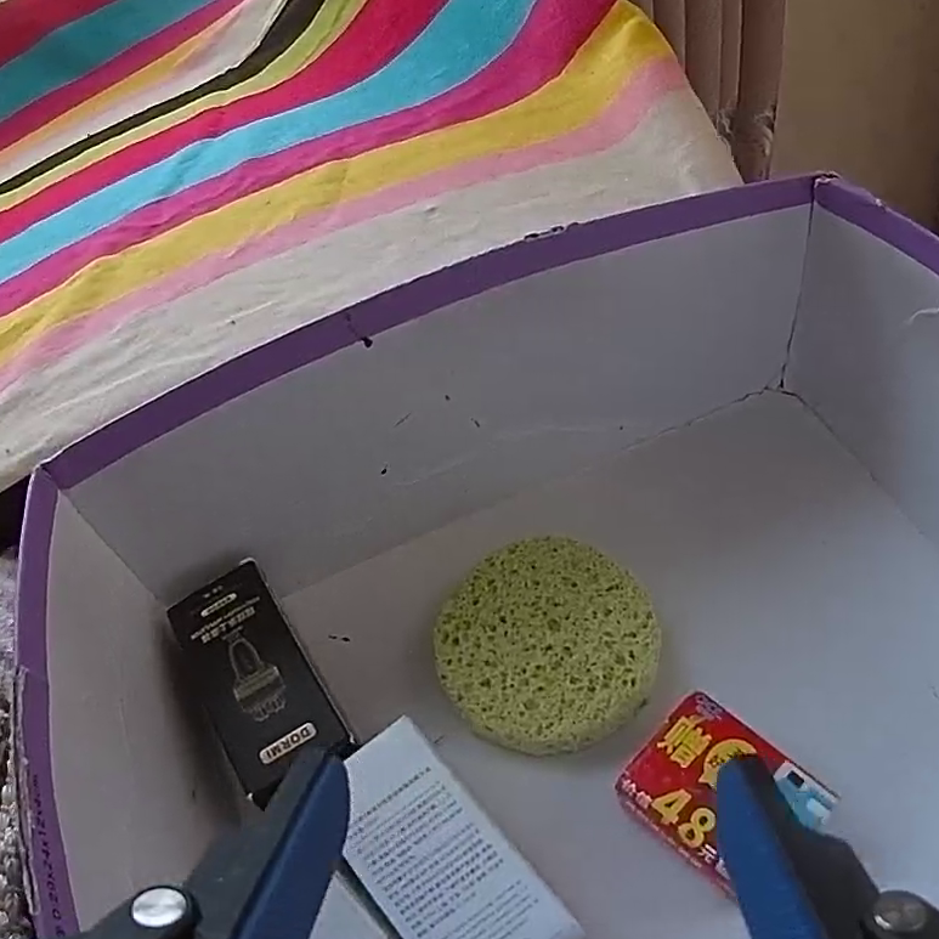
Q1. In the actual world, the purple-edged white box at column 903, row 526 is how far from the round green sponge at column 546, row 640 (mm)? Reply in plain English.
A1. The purple-edged white box at column 903, row 526 and the round green sponge at column 546, row 640 sit about 155 millimeters from each other.

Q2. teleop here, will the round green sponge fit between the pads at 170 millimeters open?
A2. Yes

